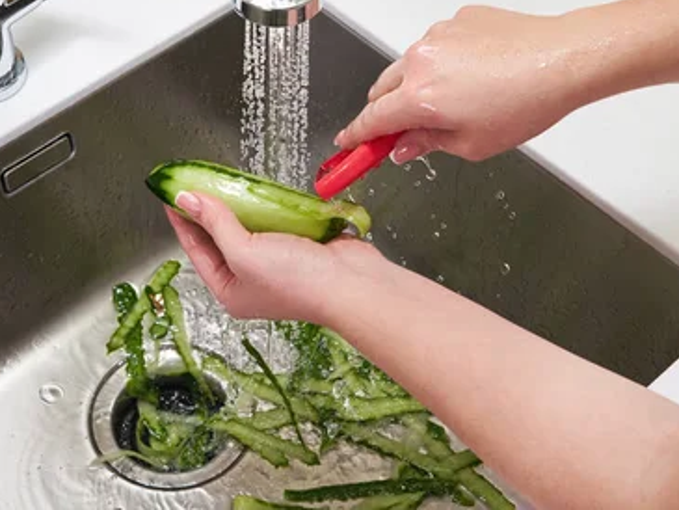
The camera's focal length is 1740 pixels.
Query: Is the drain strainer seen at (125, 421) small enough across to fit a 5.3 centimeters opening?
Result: no
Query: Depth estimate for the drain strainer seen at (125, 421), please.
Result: ~126.3 centimeters
